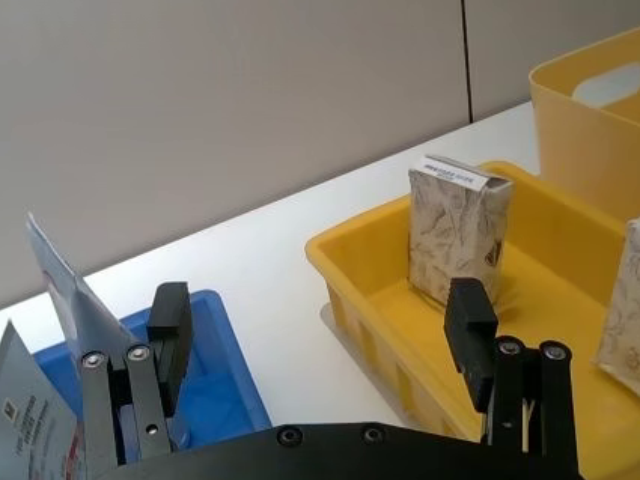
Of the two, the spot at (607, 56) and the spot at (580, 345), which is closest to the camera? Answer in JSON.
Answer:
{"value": "spot at (580, 345)"}
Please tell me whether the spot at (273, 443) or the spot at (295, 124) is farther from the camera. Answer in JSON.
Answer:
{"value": "spot at (295, 124)"}
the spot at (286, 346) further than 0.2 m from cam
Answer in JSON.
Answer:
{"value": true}
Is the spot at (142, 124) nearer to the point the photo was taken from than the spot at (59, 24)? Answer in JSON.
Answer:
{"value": false}
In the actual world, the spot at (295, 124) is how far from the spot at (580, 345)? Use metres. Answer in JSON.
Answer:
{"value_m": 0.339}
